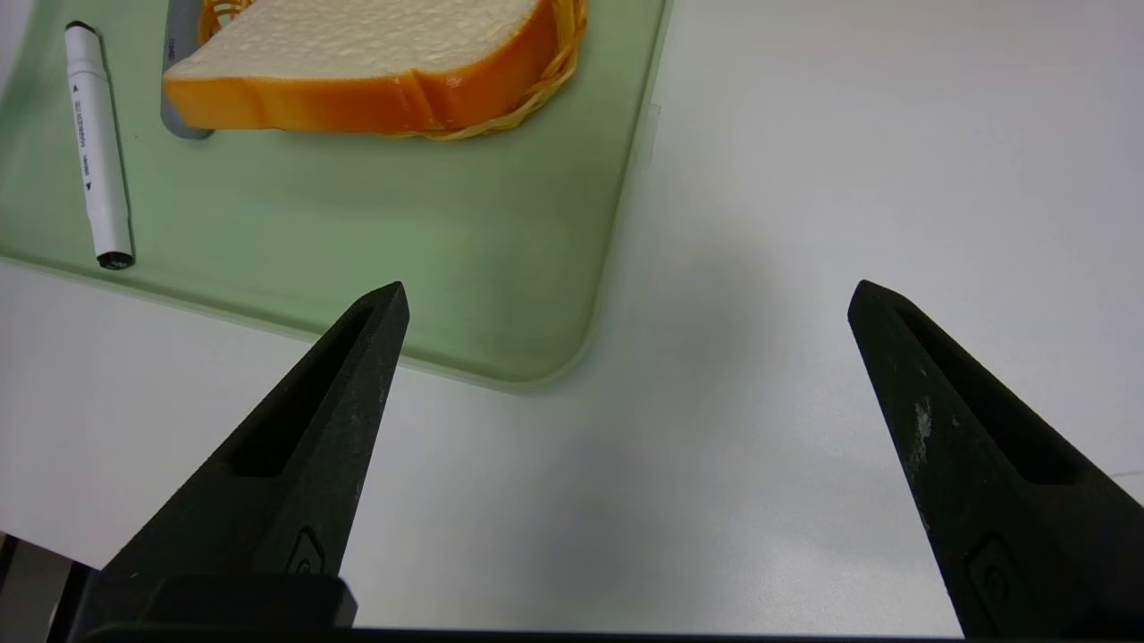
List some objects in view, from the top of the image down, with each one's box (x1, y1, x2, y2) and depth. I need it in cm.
- green tray: [0, 0, 668, 384]; 26.9 cm
- bread slice: [164, 0, 556, 133]; 19.7 cm
- white marker pen: [65, 21, 134, 270]; 32.5 cm

